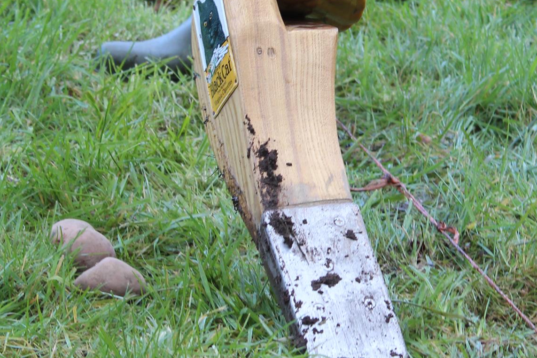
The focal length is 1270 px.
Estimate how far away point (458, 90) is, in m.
1.75
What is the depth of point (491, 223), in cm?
147.0
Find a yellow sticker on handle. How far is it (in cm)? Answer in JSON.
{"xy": [214, 43], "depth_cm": 136.0}
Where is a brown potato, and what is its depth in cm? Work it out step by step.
Location: (112, 277)
Edge pixels: (78, 276), (146, 283)
Apparent size = sqrt((146 - 78)^2 + (283 - 276)^2) = 68 px
Physical size ≈ 7.2 cm
Distance from the camera = focal length * physical size / apparent size = 1270 * 7.2 / 68 = 134.5 cm
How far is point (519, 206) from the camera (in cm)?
150.1
